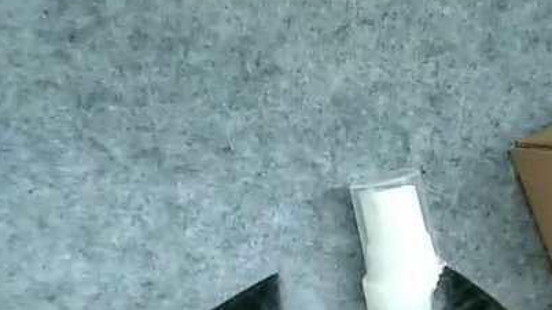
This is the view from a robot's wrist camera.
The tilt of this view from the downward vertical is 10°.
